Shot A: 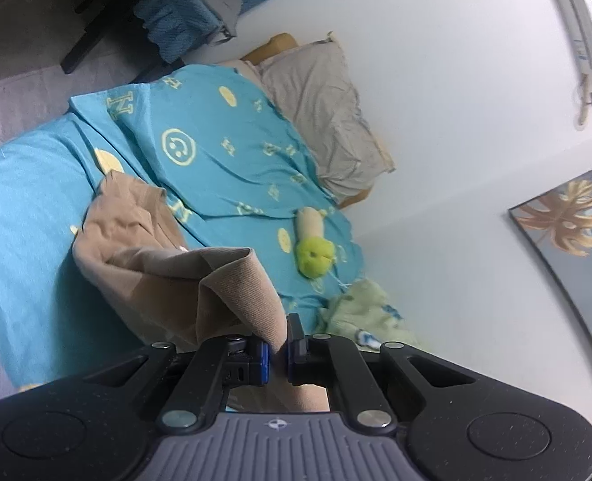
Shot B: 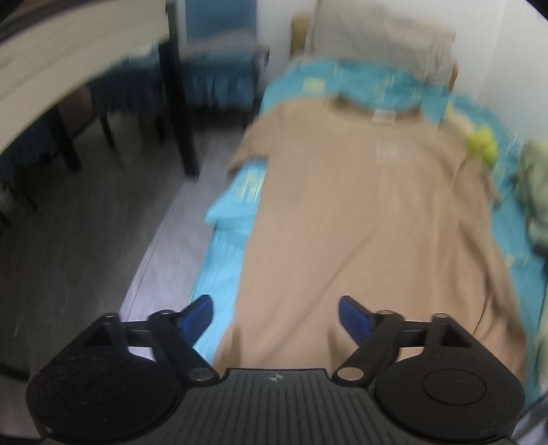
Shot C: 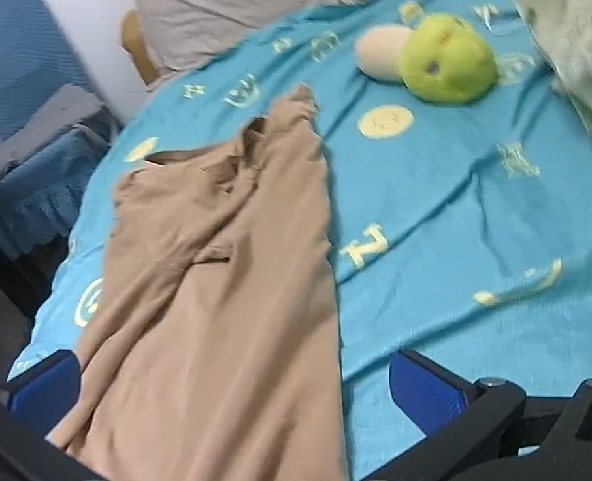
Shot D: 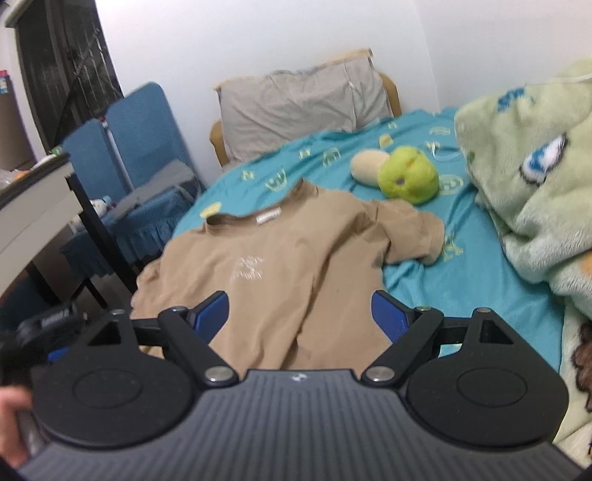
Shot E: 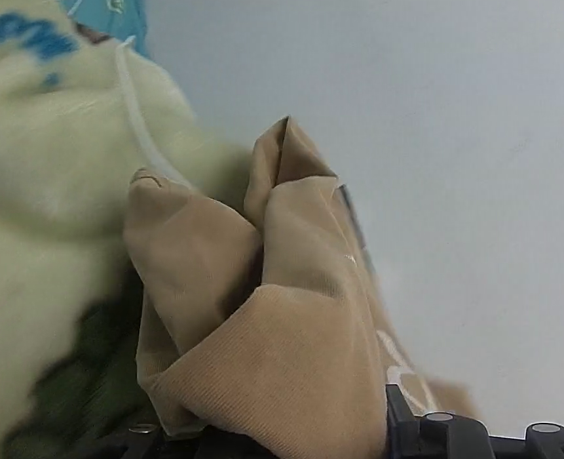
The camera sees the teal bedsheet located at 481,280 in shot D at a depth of 29.6 cm.
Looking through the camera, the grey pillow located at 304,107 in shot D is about 95.9 cm away.
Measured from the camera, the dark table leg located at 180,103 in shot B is 69.8 cm away.
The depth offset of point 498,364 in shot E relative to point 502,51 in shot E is -9.2 cm.
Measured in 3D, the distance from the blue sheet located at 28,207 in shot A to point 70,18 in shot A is 113.0 cm.
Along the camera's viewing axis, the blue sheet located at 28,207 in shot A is 25.9 cm out.
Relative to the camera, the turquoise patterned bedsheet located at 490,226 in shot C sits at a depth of 36.4 cm.
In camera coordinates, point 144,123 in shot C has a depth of 86.1 cm.
